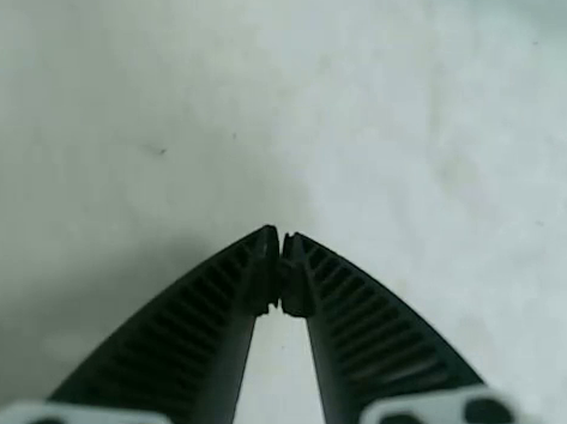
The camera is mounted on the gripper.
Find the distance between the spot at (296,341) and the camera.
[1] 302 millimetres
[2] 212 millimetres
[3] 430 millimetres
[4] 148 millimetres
[4] 148 millimetres
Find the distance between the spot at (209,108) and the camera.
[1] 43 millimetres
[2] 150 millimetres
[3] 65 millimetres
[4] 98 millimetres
[2] 150 millimetres
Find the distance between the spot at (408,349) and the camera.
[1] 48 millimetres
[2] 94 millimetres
[2] 94 millimetres
